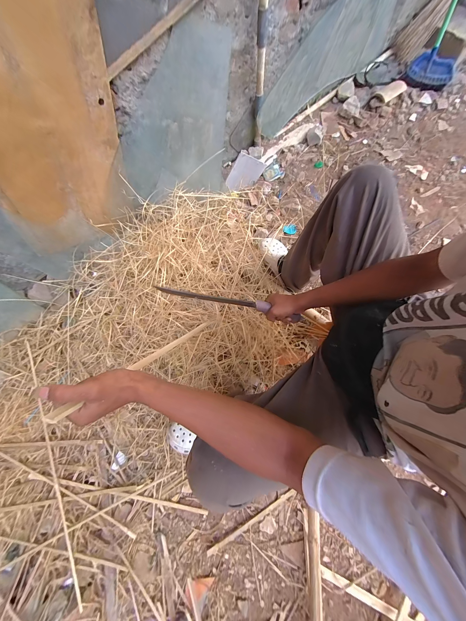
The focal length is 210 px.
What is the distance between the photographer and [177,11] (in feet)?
1.793

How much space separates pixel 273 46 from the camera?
2.548ft

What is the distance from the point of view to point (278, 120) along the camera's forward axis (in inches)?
38.15

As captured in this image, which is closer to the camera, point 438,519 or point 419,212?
point 438,519

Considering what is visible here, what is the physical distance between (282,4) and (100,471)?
1658 mm

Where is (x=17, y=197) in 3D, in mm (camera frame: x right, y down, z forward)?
(-647, -340, 628)

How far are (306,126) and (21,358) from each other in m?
1.626

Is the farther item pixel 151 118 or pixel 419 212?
pixel 419 212

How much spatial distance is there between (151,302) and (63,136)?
53.5cm

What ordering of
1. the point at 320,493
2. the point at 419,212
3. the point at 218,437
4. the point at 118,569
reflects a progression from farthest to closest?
the point at 419,212, the point at 118,569, the point at 218,437, the point at 320,493

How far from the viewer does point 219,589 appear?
61.5 cm

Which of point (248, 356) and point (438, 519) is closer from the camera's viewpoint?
point (438, 519)

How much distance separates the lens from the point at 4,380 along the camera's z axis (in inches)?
30.11

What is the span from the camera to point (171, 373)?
2.512 ft

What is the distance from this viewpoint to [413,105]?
1.053 m

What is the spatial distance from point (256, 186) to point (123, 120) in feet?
1.837

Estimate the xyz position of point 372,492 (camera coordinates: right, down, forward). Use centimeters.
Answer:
(13.5, 17.6, 20.2)

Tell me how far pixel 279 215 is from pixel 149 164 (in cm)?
56.9

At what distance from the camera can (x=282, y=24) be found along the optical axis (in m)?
0.737

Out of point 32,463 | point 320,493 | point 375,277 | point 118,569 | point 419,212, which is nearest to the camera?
point 320,493

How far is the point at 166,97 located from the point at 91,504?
129.8cm

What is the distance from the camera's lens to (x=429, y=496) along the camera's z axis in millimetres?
206

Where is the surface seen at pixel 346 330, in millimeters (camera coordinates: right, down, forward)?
(223, 40, 413)
